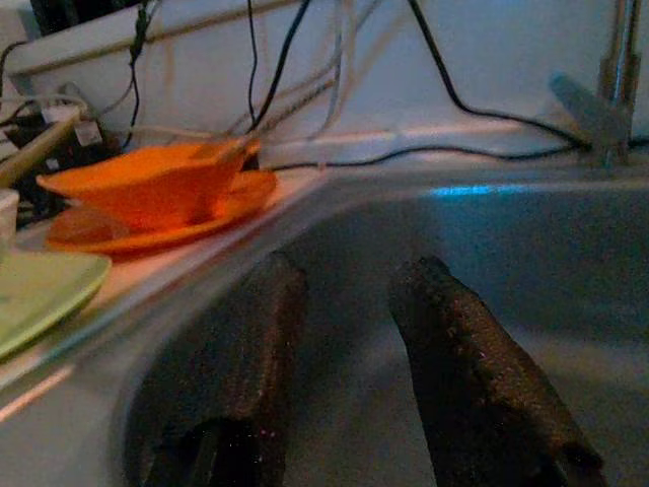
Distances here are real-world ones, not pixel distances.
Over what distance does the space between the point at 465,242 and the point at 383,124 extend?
0.543 ft

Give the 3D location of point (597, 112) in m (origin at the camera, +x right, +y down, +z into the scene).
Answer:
(0.203, -0.093, 0.301)

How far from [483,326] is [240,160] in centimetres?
31.1

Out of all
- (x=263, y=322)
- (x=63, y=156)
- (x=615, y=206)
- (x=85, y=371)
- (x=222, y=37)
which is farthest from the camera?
(x=63, y=156)

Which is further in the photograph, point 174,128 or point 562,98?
point 174,128

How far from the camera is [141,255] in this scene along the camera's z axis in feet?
1.009

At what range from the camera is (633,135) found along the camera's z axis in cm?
35.0

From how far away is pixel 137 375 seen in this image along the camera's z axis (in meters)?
0.178

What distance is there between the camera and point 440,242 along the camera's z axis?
36.8cm

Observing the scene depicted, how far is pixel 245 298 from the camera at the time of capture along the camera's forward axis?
0.251 ft

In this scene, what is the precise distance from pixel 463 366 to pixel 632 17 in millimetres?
359

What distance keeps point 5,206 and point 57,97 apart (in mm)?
515

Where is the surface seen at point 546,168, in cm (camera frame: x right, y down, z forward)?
(19.2, -5.9, 35.1)

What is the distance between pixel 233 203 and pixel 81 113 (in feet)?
1.310

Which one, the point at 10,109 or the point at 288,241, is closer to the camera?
the point at 288,241

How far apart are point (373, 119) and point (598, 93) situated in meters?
0.206

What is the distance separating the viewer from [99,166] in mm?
406

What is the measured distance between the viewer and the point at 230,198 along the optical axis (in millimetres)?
387

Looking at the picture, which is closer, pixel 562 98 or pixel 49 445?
pixel 49 445

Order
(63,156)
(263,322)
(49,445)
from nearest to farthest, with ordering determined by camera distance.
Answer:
1. (263,322)
2. (49,445)
3. (63,156)

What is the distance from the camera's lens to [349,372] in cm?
35.9

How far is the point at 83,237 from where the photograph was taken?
0.344m

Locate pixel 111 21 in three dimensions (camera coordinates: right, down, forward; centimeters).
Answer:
(-28.7, -28.8, 54.3)
